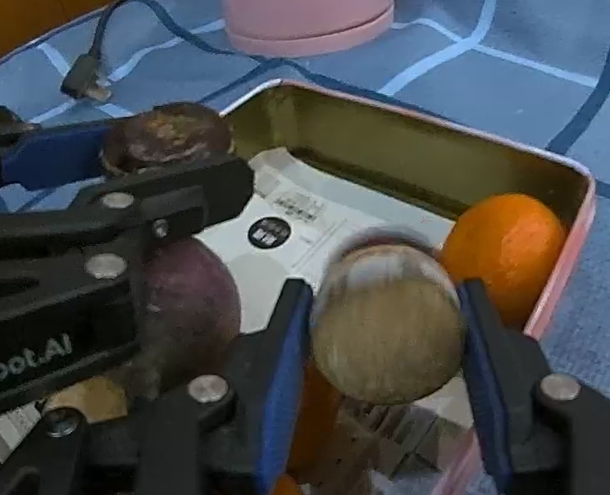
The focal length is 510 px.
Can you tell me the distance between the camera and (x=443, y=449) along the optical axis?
0.456 ft

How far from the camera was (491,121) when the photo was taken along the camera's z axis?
0.815 feet

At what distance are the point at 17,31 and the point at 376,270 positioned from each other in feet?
3.568

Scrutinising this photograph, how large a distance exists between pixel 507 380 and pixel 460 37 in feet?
1.034

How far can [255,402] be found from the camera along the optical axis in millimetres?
81

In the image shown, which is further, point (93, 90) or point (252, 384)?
point (93, 90)

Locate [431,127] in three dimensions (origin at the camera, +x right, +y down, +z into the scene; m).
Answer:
(0.048, -0.045, 0.183)

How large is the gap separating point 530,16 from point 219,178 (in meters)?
0.287

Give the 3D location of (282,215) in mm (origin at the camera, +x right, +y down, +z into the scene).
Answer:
(-10, -14, 222)

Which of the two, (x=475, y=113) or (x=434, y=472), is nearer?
(x=434, y=472)

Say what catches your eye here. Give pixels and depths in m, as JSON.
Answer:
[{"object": "stubby cut chunk", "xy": [389, 329], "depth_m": 0.102}]

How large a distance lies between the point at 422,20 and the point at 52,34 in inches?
12.82

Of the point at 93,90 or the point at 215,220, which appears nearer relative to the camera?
the point at 215,220

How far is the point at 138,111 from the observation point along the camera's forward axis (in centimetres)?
31.5

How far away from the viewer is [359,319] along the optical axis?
0.338 feet

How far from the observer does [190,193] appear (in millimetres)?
123

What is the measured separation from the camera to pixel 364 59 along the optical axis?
31.4cm

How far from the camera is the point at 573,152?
22.3 cm
